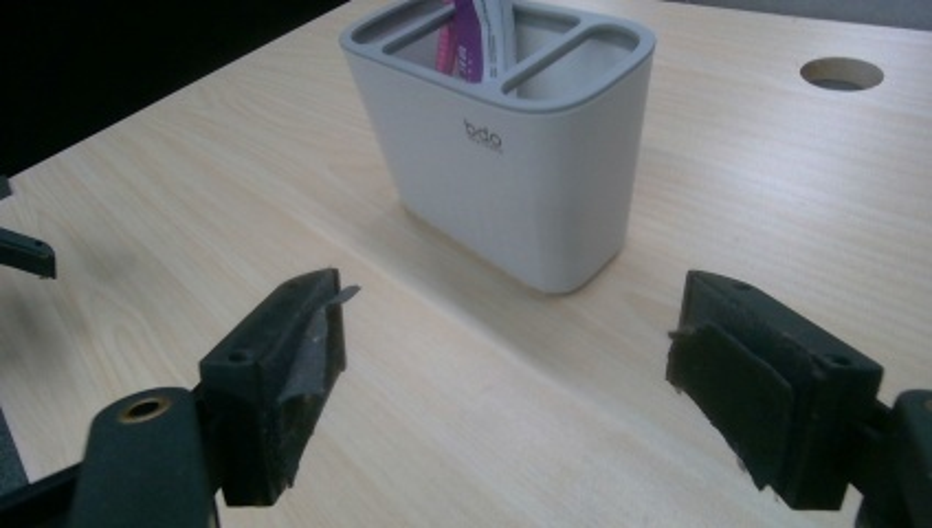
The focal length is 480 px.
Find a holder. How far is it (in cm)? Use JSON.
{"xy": [517, 166], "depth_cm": 19.4}
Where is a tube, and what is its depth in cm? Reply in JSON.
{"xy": [473, 25], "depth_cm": 23.5}
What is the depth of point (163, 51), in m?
0.545
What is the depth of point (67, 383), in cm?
26.6
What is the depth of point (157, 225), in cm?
35.1
